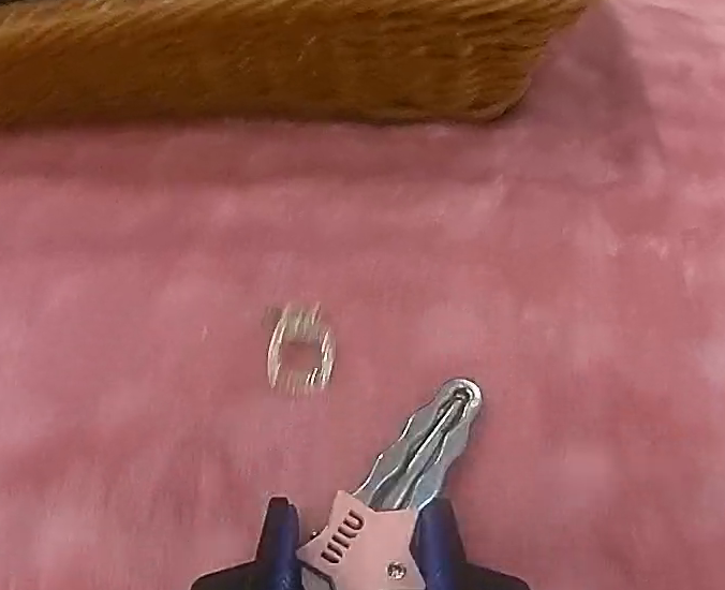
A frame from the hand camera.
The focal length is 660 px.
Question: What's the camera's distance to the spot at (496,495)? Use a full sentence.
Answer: Seen from the camera, the spot at (496,495) lies at a depth of 0.126 m.

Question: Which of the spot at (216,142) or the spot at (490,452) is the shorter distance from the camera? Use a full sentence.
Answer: Between the spot at (216,142) and the spot at (490,452), the one more in the foreground is the spot at (490,452).

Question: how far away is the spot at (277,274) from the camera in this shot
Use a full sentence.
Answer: From where the picture was taken, the spot at (277,274) is about 0.171 m away.

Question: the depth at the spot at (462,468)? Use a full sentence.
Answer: The camera sees the spot at (462,468) at a depth of 0.130 m.

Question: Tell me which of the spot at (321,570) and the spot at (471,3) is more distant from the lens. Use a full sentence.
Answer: Depth comparison of the spot at (321,570) and the spot at (471,3): the farther is the spot at (471,3).

